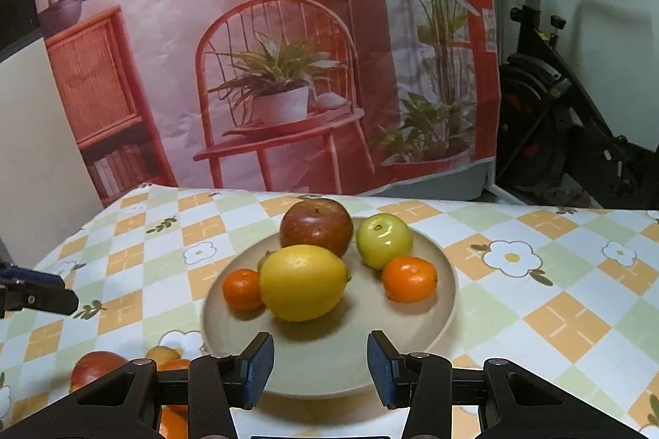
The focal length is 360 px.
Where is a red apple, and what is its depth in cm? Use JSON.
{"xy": [311, 221], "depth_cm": 29.3}
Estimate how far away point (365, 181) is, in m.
1.04
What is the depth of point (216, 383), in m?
0.08
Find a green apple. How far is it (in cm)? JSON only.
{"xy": [383, 237], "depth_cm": 28.6}
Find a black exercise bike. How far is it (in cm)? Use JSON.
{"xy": [554, 132], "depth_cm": 93.0}
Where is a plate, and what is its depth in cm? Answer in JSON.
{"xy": [322, 354], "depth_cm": 24.5}
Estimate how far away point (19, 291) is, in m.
0.17
